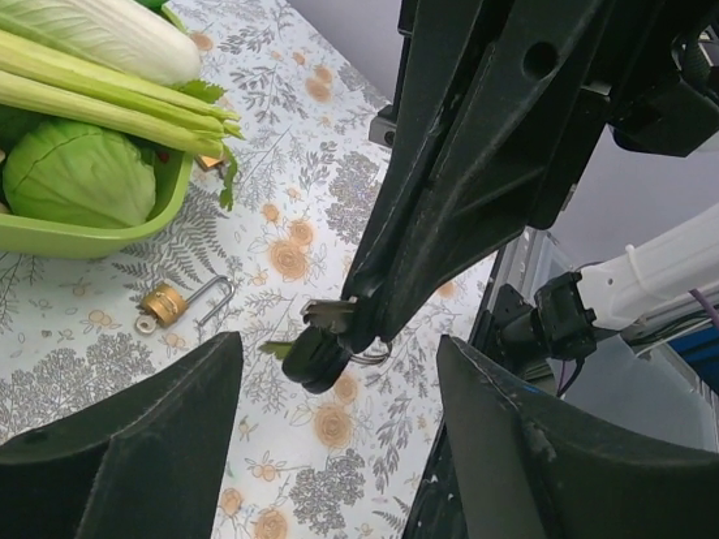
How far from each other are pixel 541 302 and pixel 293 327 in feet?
0.961

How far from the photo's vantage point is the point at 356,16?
74.8 centimetres

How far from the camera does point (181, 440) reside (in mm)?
96

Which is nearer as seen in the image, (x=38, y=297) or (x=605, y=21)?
(x=605, y=21)

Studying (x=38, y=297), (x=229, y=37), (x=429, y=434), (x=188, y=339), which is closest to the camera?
(x=38, y=297)

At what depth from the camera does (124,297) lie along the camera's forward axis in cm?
40.6

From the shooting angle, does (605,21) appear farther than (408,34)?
No

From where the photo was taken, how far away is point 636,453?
65 mm

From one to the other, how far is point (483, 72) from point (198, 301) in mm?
364

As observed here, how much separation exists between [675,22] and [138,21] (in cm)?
33.8

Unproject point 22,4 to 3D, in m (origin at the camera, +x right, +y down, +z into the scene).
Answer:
(-0.209, -0.165, 0.312)

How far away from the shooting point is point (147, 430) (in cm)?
8.0

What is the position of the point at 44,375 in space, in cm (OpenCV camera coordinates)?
(-22.1, 7.4, 34.7)

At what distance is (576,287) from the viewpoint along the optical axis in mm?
562

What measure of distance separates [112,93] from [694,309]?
0.844 metres

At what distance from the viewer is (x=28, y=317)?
1.173 feet

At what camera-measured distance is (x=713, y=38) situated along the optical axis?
22.8cm

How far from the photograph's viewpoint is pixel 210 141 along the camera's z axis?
0.396 meters

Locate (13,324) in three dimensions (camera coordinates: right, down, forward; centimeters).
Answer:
(-24.5, 3.9, 35.0)

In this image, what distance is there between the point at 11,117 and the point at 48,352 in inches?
6.43

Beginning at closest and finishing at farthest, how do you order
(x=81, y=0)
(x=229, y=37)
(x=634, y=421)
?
(x=81, y=0)
(x=229, y=37)
(x=634, y=421)

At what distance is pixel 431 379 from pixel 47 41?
0.458m

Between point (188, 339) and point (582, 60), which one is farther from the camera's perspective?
point (188, 339)
